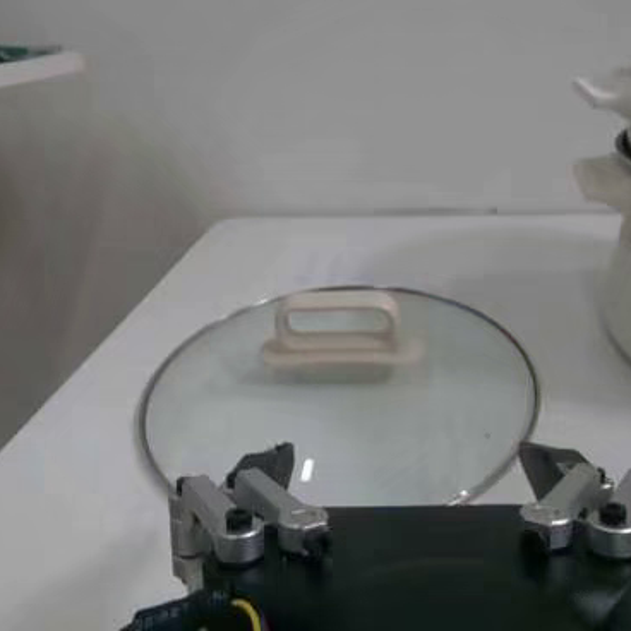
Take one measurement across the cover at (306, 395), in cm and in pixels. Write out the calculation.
Actual span ≈ 28.9 cm
Edges: (141, 395), (540, 395)
Span in the image = 540 - 141 = 399 px
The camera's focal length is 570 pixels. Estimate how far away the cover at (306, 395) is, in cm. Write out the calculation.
Depth = focal length · actual span / span in the image = 570 · 28.9 / 399 = 41.3 cm
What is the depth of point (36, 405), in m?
0.959
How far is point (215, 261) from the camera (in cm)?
62.7
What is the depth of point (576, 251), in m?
0.608
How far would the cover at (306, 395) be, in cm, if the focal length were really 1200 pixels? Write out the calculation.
Depth = focal length · actual span / span in the image = 1200 · 28.9 / 399 = 86.9 cm
